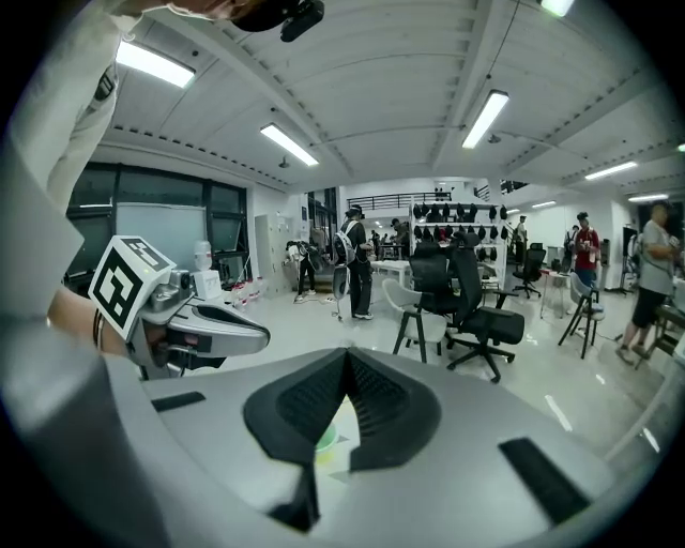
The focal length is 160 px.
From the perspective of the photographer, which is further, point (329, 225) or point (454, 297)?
point (329, 225)

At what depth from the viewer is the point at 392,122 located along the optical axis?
181.0 cm

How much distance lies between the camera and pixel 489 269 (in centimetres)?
250.5

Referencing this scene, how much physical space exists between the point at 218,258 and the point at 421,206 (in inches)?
164.92

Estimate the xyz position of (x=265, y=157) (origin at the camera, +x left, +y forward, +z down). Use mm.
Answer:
(1610, 2524, -2162)

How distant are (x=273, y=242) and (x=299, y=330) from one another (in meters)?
2.08

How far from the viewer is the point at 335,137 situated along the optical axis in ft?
7.17

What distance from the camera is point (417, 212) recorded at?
2837 millimetres

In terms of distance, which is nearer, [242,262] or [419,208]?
[419,208]

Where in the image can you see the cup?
(325,437)

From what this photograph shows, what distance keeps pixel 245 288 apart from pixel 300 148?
255.7 centimetres

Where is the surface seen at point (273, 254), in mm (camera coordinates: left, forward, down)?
(1635, 3254, -338)

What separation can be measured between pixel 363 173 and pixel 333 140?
1505 millimetres

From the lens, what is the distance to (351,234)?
1.95 m

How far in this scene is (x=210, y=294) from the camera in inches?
77.31

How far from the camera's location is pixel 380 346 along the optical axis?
5.439 feet

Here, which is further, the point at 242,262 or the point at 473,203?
the point at 242,262

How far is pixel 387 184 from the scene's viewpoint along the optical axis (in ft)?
20.18
